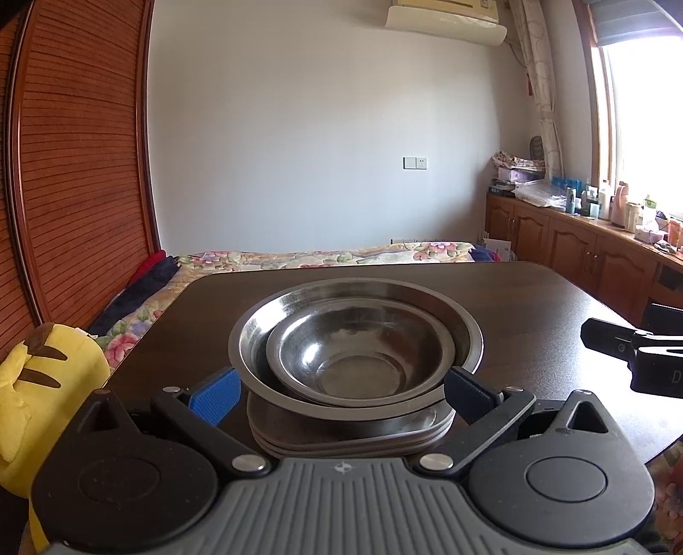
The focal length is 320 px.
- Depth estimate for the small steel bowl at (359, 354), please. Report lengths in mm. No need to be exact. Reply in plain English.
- The small steel bowl at (359, 354) is at a depth of 267 mm.
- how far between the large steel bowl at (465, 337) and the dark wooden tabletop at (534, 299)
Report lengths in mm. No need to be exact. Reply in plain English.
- Going straight from the large steel bowl at (465, 337) to the dark wooden tabletop at (534, 299) covers 299 mm.
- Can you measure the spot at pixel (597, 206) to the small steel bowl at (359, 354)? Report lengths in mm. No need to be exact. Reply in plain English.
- The spot at pixel (597, 206) and the small steel bowl at (359, 354) are 1903 mm apart.
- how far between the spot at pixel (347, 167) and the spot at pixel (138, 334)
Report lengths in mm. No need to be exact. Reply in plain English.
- Straight-line distance, the spot at pixel (347, 167) to the spot at pixel (138, 334): 1768 mm.
